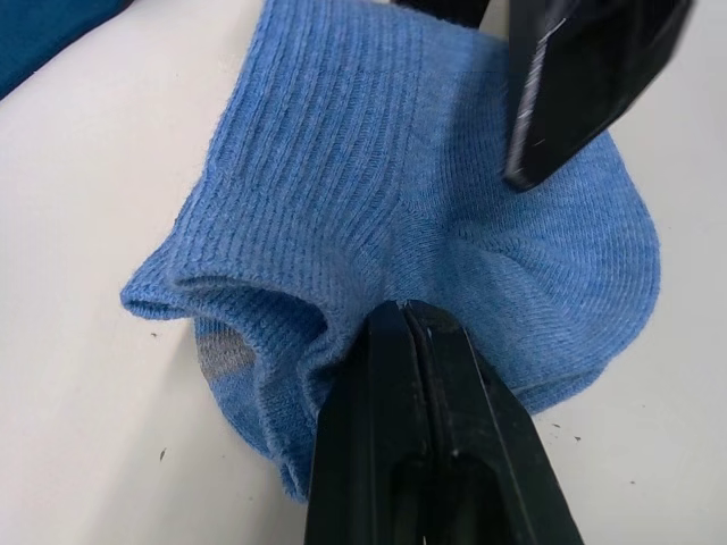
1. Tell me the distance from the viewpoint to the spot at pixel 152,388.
11 cm.
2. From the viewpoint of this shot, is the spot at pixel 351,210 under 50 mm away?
No.
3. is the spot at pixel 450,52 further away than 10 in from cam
No.
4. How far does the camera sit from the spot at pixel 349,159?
10 cm.
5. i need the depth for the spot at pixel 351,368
7 cm.
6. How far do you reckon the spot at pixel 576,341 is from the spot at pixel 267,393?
6 cm.
